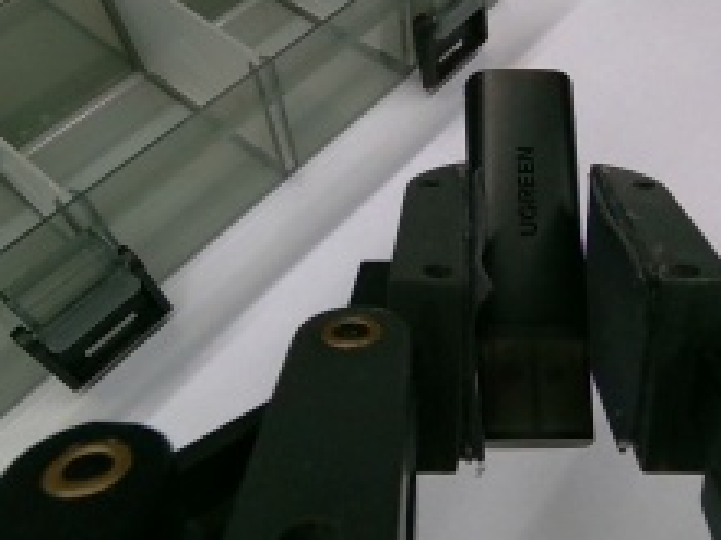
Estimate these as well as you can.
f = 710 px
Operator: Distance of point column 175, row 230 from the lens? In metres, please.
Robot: 0.17 metres
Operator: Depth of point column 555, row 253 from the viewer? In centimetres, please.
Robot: 10 centimetres
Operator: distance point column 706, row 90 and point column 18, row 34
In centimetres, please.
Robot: 19 centimetres
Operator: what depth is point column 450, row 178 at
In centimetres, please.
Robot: 10 centimetres
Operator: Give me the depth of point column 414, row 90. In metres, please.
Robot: 0.21 metres
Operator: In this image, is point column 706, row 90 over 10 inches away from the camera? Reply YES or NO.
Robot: NO
